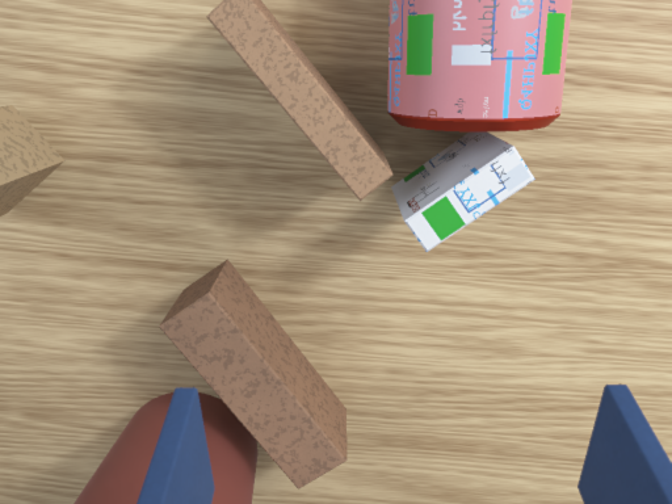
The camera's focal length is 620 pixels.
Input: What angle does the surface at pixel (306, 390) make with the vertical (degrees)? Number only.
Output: 0
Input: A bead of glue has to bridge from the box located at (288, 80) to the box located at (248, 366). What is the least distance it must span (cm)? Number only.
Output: 7.4
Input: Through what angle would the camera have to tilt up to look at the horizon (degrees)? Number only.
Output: 72
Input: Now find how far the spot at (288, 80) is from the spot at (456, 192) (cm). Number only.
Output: 7.2
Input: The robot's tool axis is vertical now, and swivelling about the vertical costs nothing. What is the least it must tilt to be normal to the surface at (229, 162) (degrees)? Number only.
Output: 0
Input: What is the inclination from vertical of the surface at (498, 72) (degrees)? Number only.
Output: 89
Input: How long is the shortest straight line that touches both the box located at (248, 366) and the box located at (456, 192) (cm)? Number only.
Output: 8.4
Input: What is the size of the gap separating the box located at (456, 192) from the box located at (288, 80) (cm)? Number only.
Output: 1.5
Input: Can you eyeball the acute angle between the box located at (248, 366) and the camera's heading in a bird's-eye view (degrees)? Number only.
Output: 36
